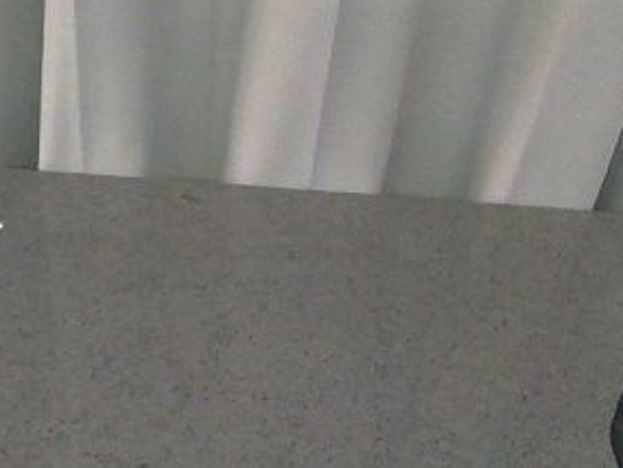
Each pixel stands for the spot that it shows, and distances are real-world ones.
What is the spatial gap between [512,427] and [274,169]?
0.282 metres

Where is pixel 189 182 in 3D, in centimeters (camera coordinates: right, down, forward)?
(-9.7, -4.1, 68.5)

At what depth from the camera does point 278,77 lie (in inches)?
25.25

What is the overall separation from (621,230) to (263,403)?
0.347 meters

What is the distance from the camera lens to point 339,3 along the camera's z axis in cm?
61.2

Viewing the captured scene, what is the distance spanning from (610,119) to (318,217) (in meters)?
0.226

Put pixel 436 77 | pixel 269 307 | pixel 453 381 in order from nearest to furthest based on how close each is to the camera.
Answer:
pixel 453 381 < pixel 269 307 < pixel 436 77

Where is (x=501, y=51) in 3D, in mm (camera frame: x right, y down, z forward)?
(137, -134, 671)

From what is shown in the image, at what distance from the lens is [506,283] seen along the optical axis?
0.620 meters

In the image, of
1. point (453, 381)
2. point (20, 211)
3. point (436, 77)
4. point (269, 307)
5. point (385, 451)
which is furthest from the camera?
point (436, 77)

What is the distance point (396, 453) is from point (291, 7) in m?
0.310

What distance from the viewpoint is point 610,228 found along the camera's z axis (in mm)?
700

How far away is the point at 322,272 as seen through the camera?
23.66 inches

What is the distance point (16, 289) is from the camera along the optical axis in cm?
53.7

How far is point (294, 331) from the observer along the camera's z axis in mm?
543

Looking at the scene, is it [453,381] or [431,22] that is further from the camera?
[431,22]

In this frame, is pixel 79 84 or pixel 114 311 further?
pixel 79 84

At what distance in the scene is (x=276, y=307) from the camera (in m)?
0.560

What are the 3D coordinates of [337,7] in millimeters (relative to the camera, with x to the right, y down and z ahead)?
(17, -156, 609)

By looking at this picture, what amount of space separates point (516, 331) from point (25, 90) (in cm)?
39.6

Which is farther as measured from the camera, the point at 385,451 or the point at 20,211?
the point at 20,211

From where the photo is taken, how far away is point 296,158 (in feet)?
2.247

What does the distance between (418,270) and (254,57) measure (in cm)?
19.2
